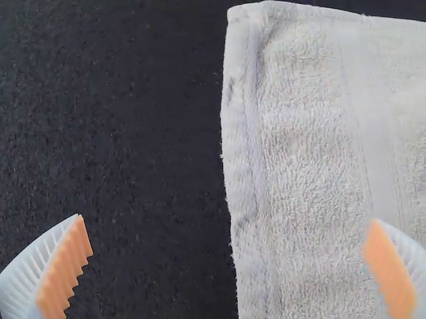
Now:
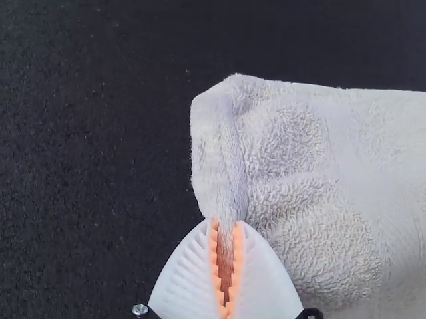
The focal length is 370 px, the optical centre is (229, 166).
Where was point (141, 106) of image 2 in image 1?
[169, 105]
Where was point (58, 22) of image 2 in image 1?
[94, 20]
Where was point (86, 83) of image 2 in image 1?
[117, 81]
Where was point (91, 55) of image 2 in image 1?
[124, 53]
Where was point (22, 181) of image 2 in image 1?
[48, 173]
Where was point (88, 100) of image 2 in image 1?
[118, 97]
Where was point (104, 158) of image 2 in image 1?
[127, 156]
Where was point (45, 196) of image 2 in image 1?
[68, 190]
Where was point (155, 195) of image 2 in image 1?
[174, 196]
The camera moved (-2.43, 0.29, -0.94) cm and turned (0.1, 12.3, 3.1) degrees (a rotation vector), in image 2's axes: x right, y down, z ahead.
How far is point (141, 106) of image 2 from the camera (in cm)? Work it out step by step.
In image 1: (169, 105)
Lens distortion: small
Corrected for the turn = (169, 105) rotated by (-0.1, -12.3, -3.1) degrees = (80, 108)
Disparity in x = 80 - 141 = -61 px
Pixels from centre = 80 - 229 = -149 px
Depth = (focal length * move right - pixels from centre * move ahead) / disparity = (370 * (-2.43) - (-149) * (-0.94)) / (-61) = (-899.1 - 140.06) / (-61) = -1039.16 / (-61) = 17.0 cm
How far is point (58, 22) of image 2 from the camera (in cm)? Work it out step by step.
In image 1: (94, 20)
Lens distortion: too large to triangulate
Estimated depth ≈ 18.3 cm
